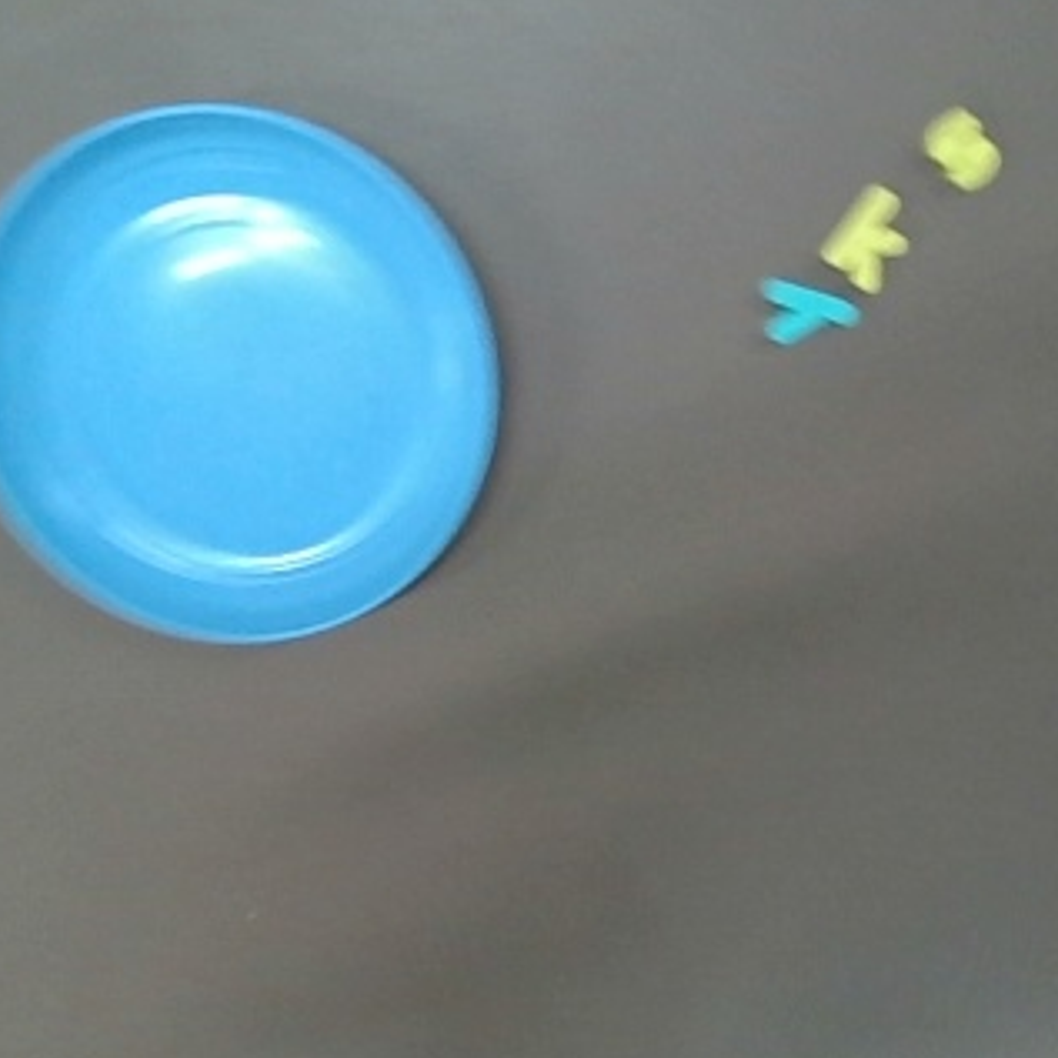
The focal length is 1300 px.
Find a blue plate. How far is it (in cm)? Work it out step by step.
Location: (228, 362)
Edge pixels: (223, 108), (223, 639)
Size in pixels = 639 - 108 = 531 px
True size ≈ 19.6 cm
Distance = focal length × true size / size in pixels = 1300 × 19.6 / 531 = 48.0 cm
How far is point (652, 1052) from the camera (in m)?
0.590
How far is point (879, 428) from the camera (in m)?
0.509
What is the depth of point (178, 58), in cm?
46.6
